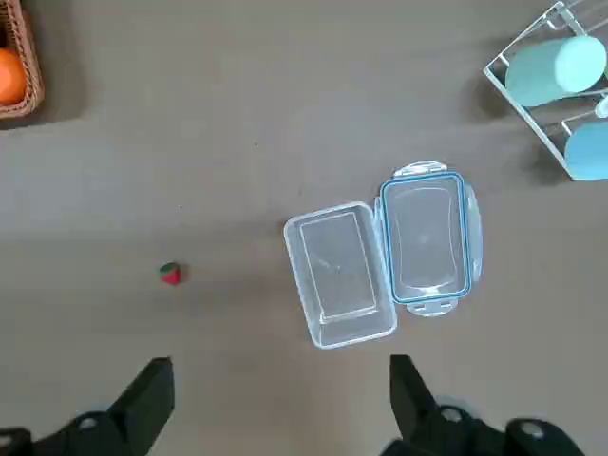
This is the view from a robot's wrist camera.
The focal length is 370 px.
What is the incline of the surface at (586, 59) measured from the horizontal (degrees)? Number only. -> 7
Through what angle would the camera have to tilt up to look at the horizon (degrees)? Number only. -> 81
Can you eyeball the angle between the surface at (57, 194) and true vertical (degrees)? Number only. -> 90
